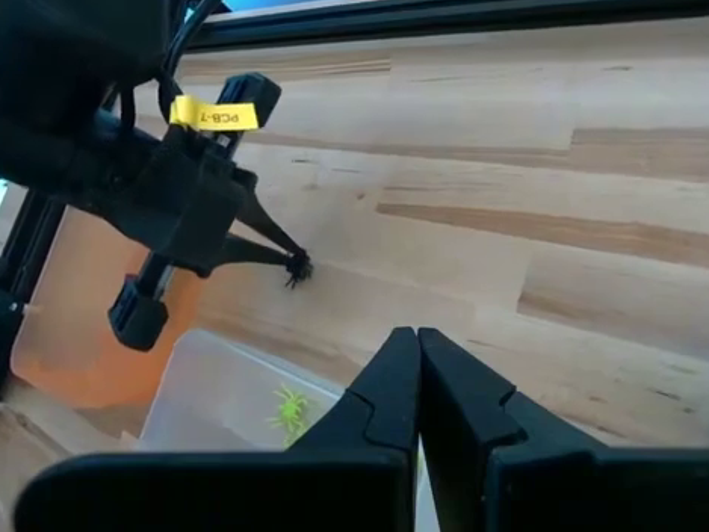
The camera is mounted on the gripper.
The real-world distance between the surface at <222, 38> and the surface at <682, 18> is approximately 39.1 cm.
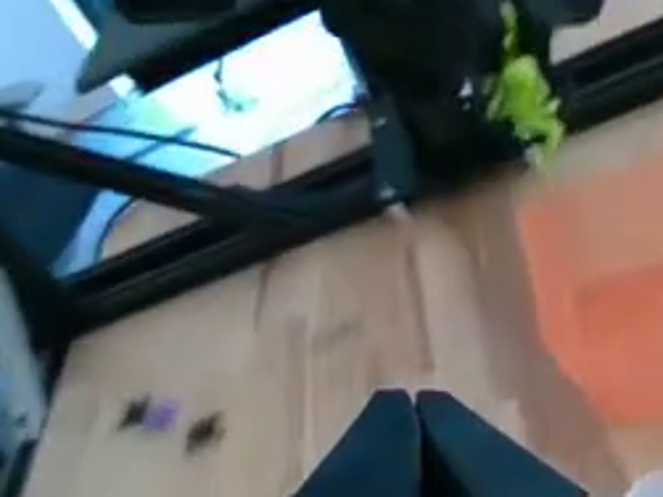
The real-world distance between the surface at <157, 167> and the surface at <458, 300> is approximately 25.7 cm.
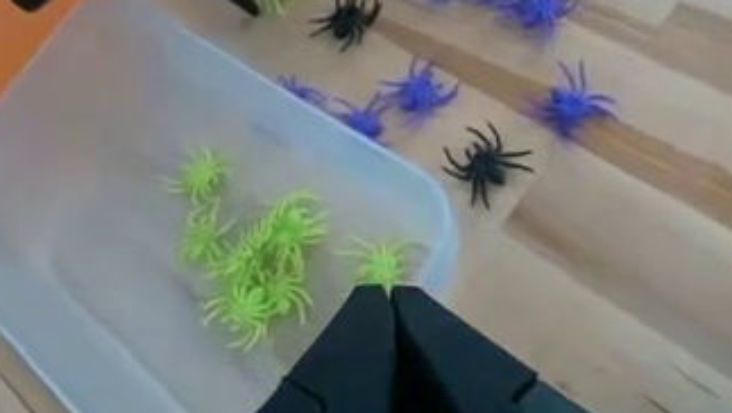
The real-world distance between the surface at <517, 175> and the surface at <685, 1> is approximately 9.4 cm.
